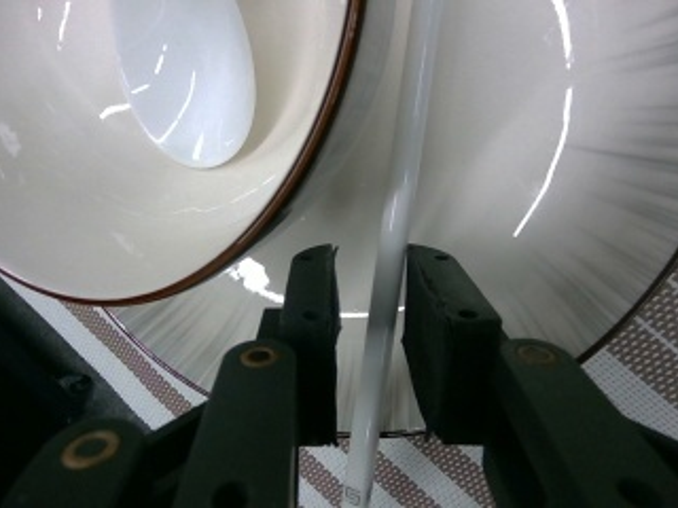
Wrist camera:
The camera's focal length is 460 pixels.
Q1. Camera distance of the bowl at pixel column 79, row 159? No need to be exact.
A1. It's roughly 121 mm from the lens.

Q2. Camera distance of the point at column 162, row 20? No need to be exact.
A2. It's roughly 114 mm from the lens.

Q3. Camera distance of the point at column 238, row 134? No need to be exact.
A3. It's roughly 125 mm from the lens.

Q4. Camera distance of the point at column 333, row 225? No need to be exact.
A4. It's roughly 145 mm from the lens.

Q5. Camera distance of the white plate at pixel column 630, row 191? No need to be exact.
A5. It's roughly 106 mm from the lens.

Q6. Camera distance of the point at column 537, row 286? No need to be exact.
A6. It's roughly 122 mm from the lens.

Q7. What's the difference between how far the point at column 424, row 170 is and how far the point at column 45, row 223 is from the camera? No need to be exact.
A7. It's 24 mm deeper.

